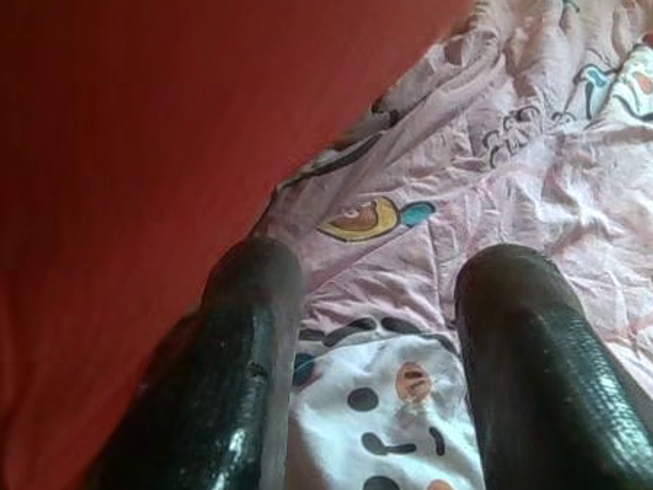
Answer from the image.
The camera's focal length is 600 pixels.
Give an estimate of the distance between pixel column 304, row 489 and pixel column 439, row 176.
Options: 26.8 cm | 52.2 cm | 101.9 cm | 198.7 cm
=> 26.8 cm
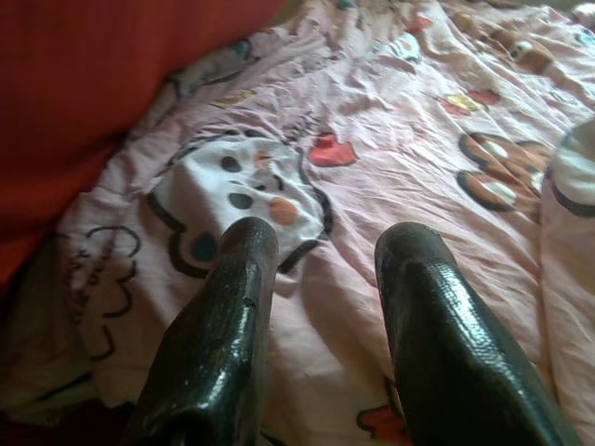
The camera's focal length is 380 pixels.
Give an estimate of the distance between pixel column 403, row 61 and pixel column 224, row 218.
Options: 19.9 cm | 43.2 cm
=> 43.2 cm
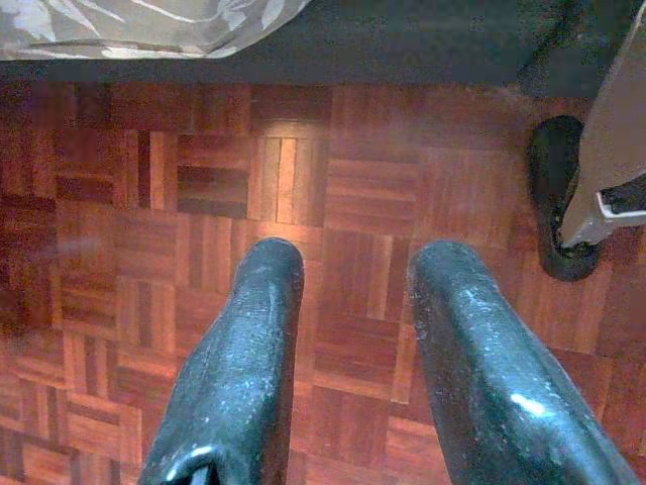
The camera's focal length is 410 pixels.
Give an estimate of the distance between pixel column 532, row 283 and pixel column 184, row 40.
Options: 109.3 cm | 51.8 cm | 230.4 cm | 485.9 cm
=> 51.8 cm
